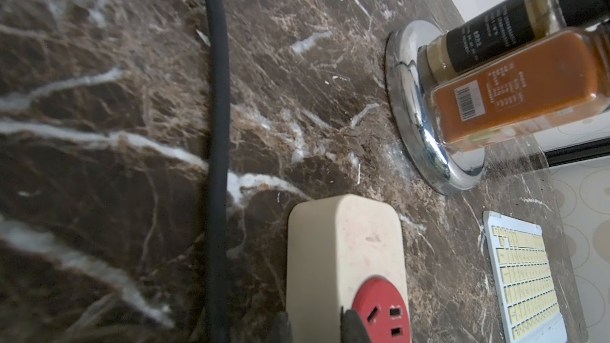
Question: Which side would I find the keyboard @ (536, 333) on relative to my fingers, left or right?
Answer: right

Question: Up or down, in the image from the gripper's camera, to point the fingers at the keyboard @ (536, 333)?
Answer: down

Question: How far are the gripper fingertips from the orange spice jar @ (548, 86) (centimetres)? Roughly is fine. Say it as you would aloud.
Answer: seventeen centimetres

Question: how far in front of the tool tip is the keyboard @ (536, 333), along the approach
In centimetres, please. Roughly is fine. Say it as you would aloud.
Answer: fourteen centimetres

